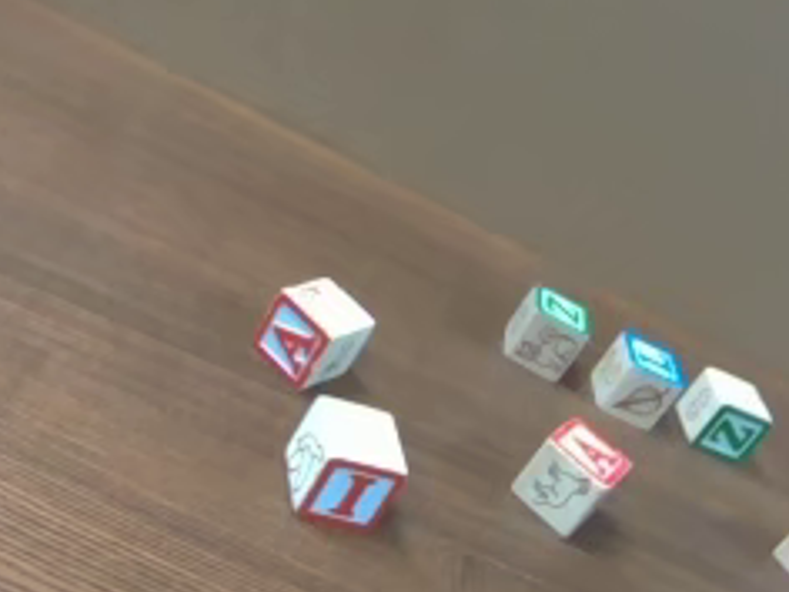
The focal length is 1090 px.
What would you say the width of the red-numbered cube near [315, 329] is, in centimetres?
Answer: 3.6 centimetres
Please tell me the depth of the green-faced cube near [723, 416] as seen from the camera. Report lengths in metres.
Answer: 0.525 metres
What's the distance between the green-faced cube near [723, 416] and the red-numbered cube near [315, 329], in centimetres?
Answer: 23.1 centimetres
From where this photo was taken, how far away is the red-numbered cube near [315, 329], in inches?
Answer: 16.3 inches
